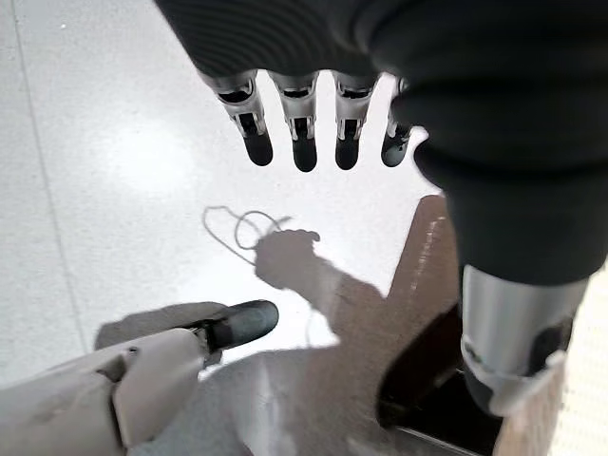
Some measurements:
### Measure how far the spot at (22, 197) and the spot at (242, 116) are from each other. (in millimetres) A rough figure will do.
553 mm

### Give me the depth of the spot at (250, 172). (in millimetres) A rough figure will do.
559 mm

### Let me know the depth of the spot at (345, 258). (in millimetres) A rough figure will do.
564 mm

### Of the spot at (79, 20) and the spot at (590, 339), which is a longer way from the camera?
The spot at (79, 20)

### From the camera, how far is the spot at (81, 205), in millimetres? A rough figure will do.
496 mm

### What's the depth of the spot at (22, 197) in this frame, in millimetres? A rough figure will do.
482 mm

